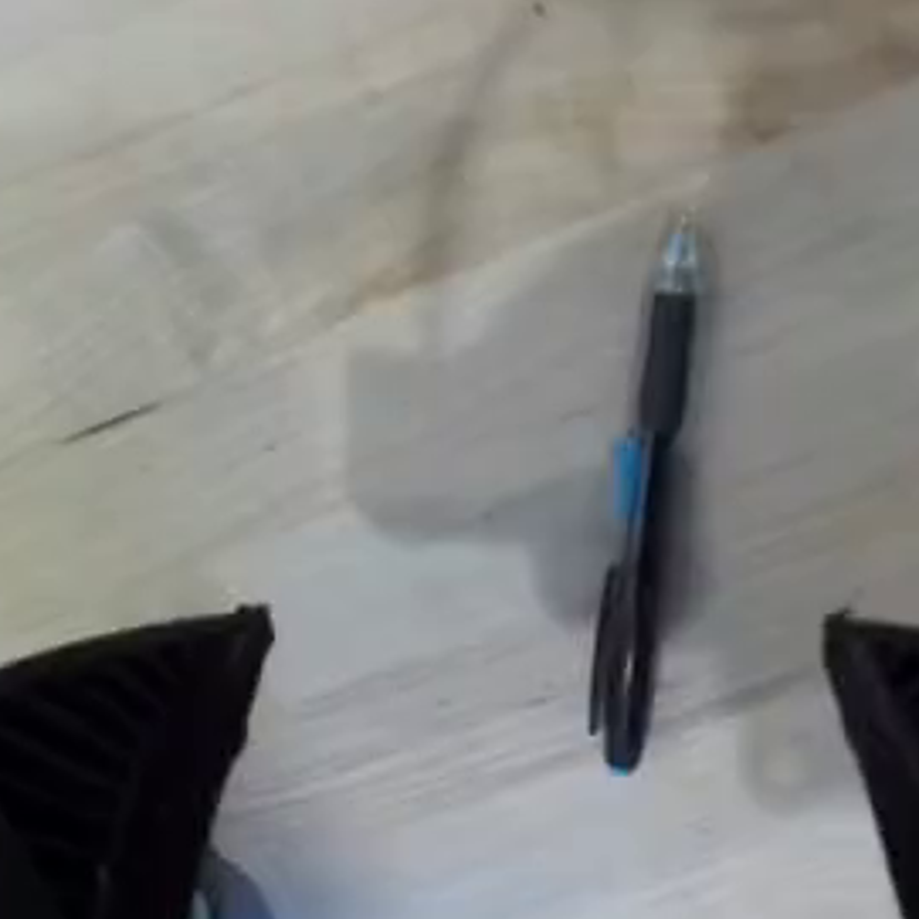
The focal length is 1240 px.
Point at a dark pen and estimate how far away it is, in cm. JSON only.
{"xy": [629, 625], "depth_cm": 32.5}
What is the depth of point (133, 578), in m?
0.347
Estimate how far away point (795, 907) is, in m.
0.347
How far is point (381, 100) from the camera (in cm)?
31.0
